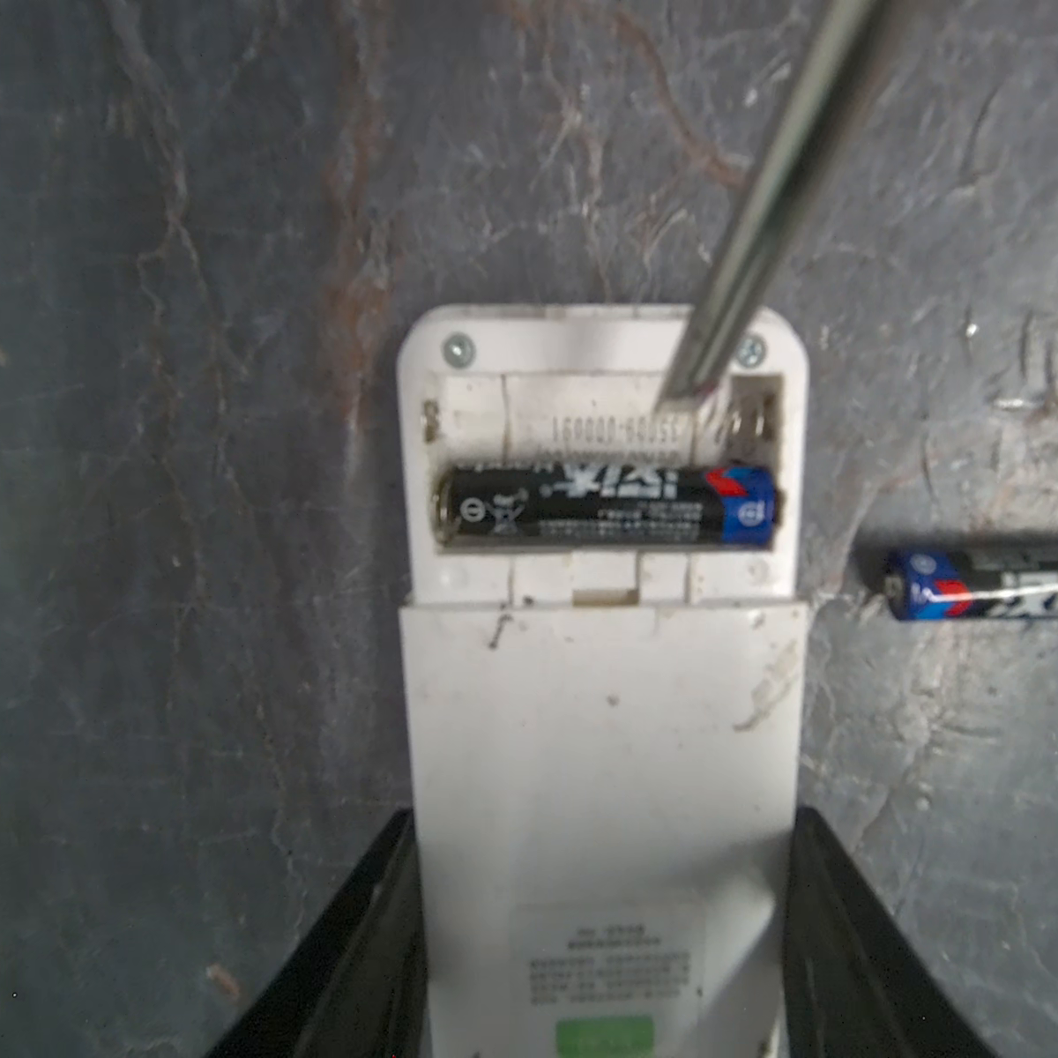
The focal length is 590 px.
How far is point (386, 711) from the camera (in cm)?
10.7
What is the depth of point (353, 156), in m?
0.089
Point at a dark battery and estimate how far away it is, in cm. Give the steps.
Position in the image: (572, 504)
Endpoints: (434, 504), (777, 504)
Span in the image = 777 - 434 = 343 px
Actual span ~ 4.5 cm
Depth = focal length * actual span / span in the image = 590 * 4.5 / 343 = 7.7 cm
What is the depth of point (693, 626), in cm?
7.8
